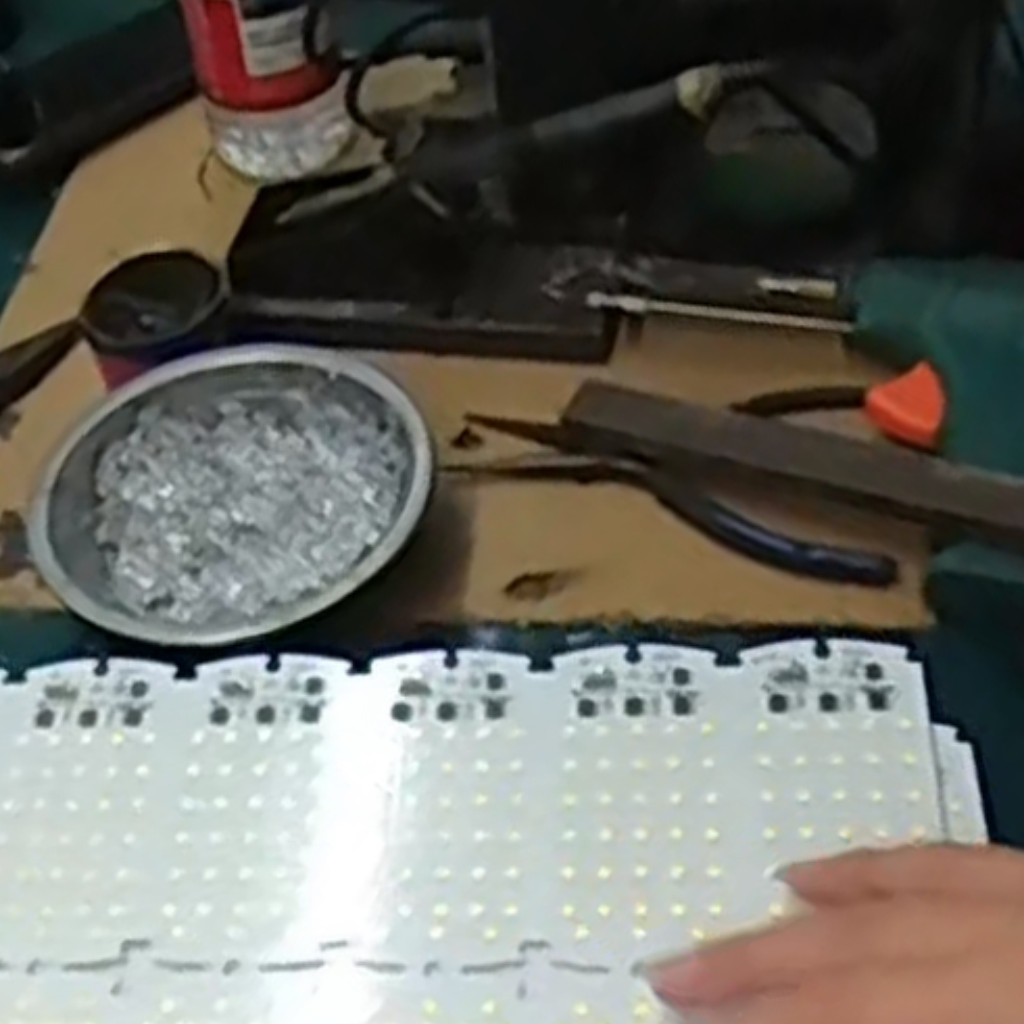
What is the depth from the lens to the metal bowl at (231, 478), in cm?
51.9
